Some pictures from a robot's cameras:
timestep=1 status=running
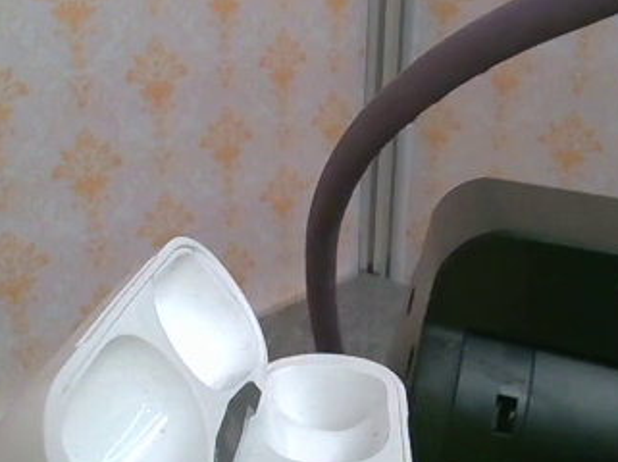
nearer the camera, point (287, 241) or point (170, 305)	point (170, 305)
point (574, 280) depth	4.5 inches
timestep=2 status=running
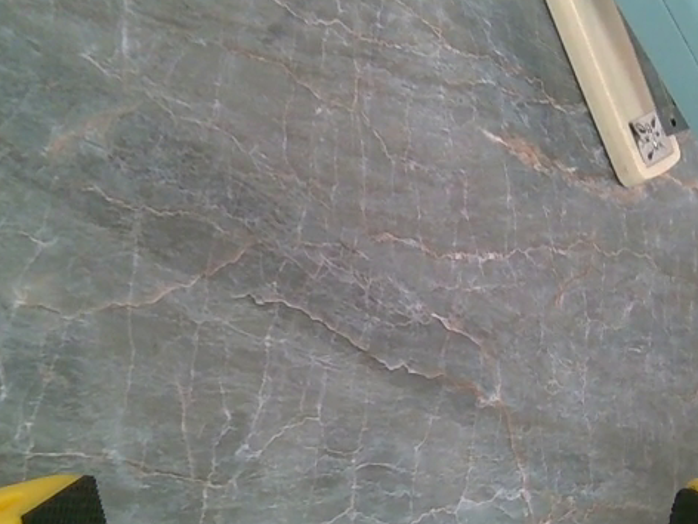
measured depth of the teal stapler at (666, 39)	9.0 inches
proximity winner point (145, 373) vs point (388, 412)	point (145, 373)
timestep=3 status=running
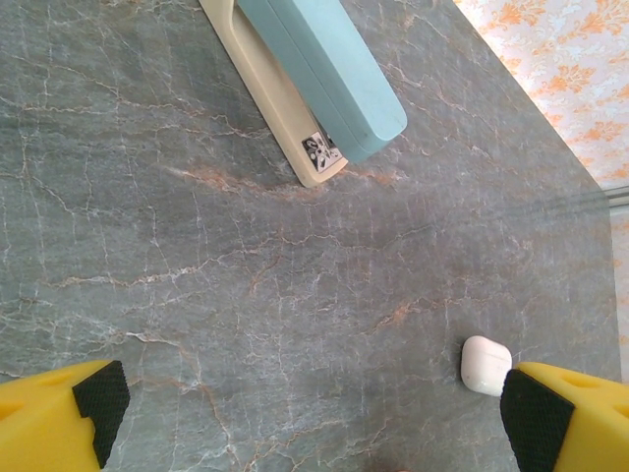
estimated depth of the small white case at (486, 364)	12.3 inches
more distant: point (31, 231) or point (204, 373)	point (204, 373)
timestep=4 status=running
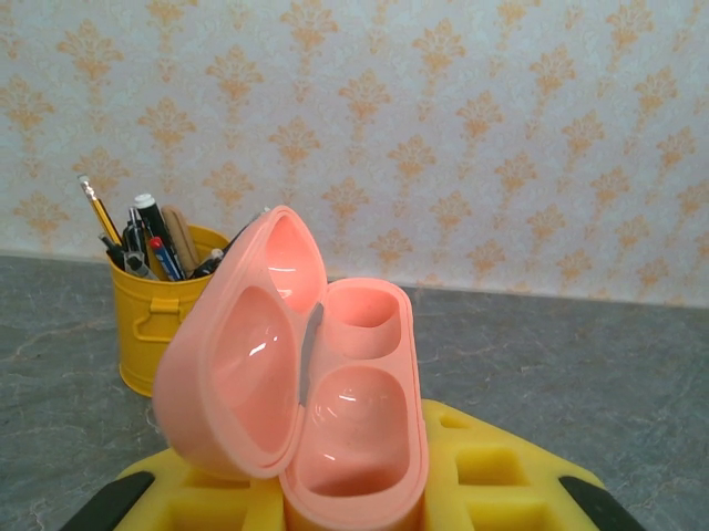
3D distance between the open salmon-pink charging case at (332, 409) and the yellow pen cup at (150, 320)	11.0 inches
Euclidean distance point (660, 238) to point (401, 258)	15.6 inches
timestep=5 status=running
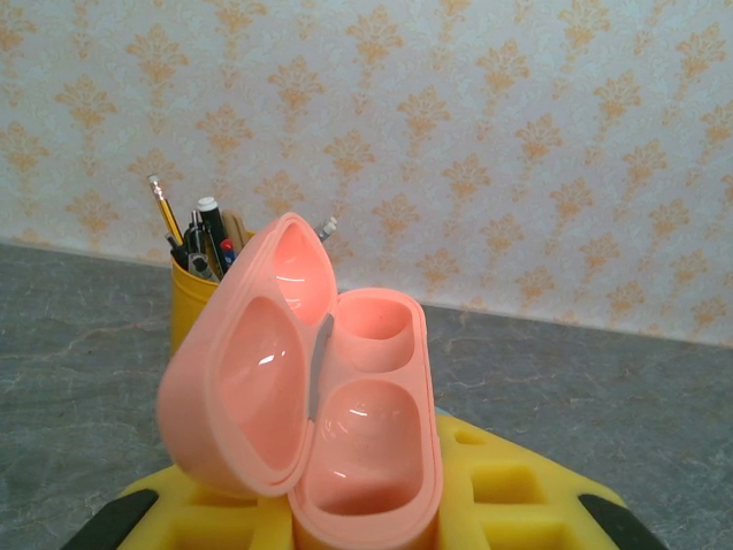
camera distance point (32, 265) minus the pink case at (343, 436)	15.9 inches
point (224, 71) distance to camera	18.5 inches
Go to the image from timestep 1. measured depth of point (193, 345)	3.5 inches
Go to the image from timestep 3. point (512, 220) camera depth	16.8 inches
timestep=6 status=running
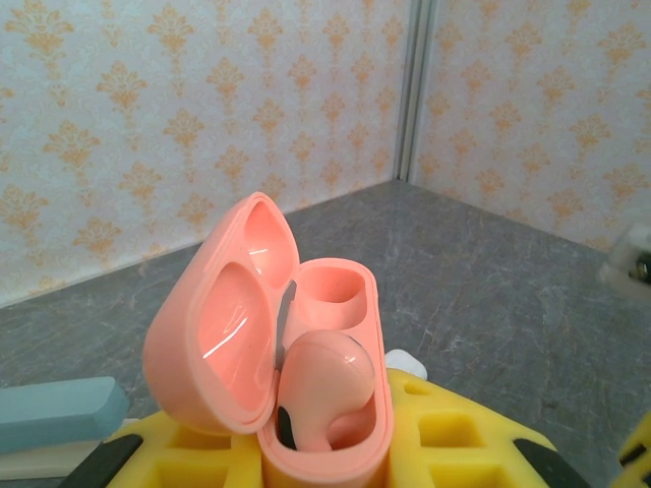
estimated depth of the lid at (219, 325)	2.5 inches
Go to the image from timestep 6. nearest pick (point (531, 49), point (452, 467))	point (452, 467)
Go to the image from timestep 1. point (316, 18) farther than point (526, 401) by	24.1 inches
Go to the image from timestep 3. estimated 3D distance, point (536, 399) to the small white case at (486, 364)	10.1 inches
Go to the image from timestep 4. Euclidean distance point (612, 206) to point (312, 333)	25.7 inches
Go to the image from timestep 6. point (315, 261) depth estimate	4.0 inches
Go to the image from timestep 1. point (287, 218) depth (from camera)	29.9 inches
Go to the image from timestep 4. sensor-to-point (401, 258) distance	23.7 inches
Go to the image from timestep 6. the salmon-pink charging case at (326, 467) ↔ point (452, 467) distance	0.7 inches
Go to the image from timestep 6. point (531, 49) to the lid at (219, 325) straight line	30.3 inches
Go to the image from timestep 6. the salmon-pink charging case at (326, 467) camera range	2.2 inches
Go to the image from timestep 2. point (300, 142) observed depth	7.5 inches
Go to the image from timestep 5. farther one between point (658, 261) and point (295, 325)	point (658, 261)
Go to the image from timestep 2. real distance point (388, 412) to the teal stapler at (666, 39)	7.2 inches
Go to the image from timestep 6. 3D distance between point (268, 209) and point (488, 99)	29.8 inches
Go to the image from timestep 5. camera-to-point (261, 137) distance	19.9 inches
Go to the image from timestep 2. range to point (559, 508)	8.5 inches
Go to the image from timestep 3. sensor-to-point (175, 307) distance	7.1 inches
